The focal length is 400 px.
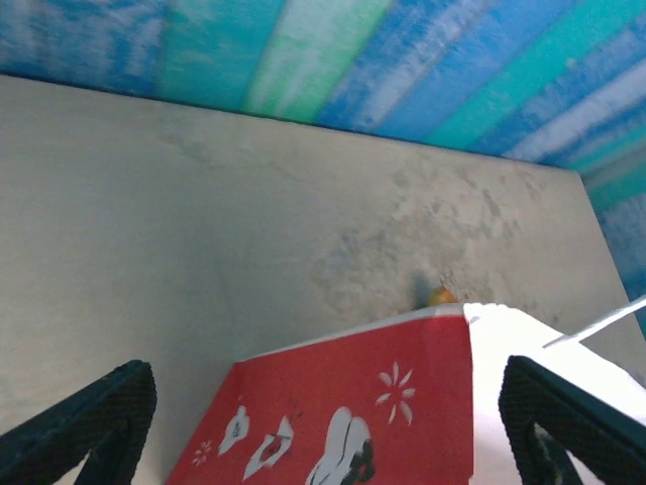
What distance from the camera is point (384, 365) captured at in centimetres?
16.5

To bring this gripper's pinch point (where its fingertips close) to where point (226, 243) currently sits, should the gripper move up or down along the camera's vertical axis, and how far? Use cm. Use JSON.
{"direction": "up", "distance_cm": 3.3}

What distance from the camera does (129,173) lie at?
363 millimetres

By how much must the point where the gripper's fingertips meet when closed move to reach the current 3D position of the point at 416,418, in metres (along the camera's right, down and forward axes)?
(0.032, 0.029, 0.043)

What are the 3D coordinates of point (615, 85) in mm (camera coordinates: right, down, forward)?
(414, -224, 555)

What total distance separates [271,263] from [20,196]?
21.7cm

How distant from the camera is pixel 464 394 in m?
0.13

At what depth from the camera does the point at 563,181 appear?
0.75 metres

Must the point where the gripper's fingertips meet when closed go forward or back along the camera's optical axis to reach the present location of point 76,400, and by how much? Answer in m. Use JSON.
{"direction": "back", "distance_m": 0.024}

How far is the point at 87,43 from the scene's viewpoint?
0.35 metres

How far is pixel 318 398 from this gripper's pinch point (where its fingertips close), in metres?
0.11

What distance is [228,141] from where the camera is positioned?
0.42m

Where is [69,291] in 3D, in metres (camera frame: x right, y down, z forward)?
(-0.202, 0.038, 0.308)

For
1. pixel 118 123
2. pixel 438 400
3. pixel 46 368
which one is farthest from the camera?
pixel 118 123

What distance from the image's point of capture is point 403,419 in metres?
0.14

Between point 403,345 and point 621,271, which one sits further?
point 621,271

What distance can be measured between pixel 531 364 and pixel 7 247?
0.36 m

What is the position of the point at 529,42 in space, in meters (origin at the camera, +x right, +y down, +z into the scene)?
(0.235, -0.229, 0.448)

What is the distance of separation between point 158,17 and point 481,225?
18.92 inches

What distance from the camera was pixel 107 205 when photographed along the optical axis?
0.34 m

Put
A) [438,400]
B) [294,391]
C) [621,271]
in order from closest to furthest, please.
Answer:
1. [438,400]
2. [294,391]
3. [621,271]

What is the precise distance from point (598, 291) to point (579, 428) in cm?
74.7

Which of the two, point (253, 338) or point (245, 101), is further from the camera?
point (245, 101)

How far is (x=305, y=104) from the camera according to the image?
47.8cm

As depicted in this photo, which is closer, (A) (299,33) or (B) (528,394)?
(B) (528,394)

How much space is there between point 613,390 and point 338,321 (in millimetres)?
274

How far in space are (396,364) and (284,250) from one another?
0.27 m
